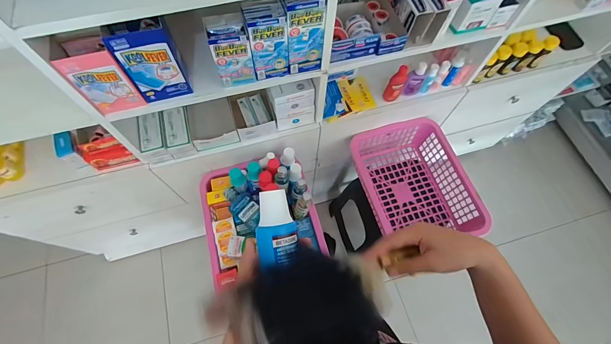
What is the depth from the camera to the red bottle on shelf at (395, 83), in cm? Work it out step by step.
Edges: (404, 64), (387, 102)
Real span parallel to the image plane ~ 12.1 cm
Apparent span = sqrt((404 - 387)**2 + (102 - 64)**2) = 42 px
Focal length ~ 300 px
Depth = focal length * real span / apparent span = 300 * 12.1 / 42 = 86.4 cm
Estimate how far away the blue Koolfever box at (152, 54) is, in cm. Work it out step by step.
Edges: (129, 21), (163, 100)
Real span parallel to the image plane ~ 16.6 cm
Apparent span = sqrt((163 - 129)**2 + (100 - 21)**2) = 86 px
Depth = focal length * real span / apparent span = 300 * 16.6 / 86 = 57.9 cm
